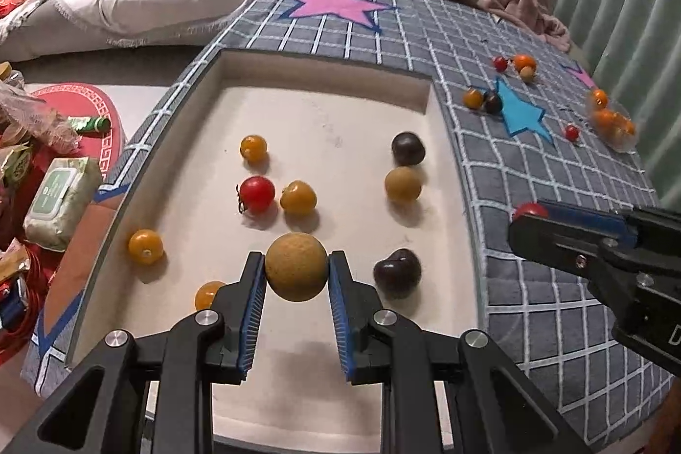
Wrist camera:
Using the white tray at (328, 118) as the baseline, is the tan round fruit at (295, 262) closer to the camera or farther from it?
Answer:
Closer
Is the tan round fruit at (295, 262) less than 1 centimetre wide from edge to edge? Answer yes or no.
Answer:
No
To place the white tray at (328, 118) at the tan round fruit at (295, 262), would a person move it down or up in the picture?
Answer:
Down
